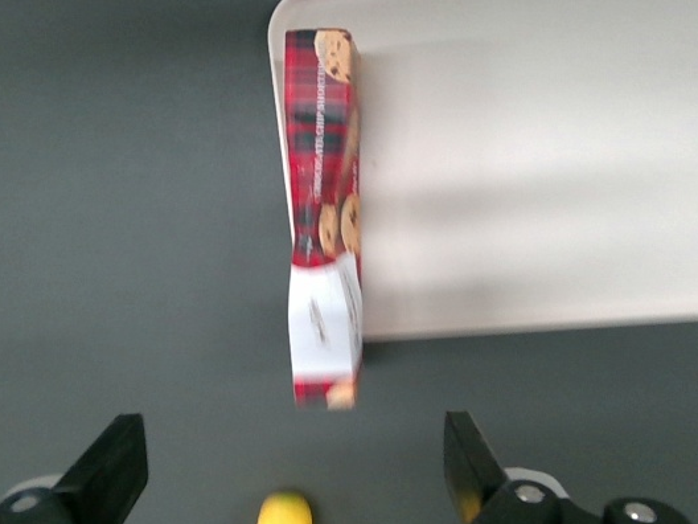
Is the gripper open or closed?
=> It is open.
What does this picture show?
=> A red tartan cookie package rests at the edge of a cream tray on a dark grey surface, with two black gripper fingers and a small yellow object at the bottom of the view.
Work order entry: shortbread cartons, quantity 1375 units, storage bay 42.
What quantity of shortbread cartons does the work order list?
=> The work order lists 1375 units.
Looking at this photo, what's the depth of the red cookie box @ [321, 209]? In mm, please. Roughly is fine. Digits only.
=> 289
Kindly provide the distance between pixel [295, 283] and pixel [279, 45]. In mm, please. Roughly is fine. Digits only.
=> 173
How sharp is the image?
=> It is somewhat blurry, so the small print on the package is hard to read.
what is distance between the tray @ [563, 138] and the red cookie box @ [321, 209]
In mm, please. Roughly is fine. Digits only.
=> 192
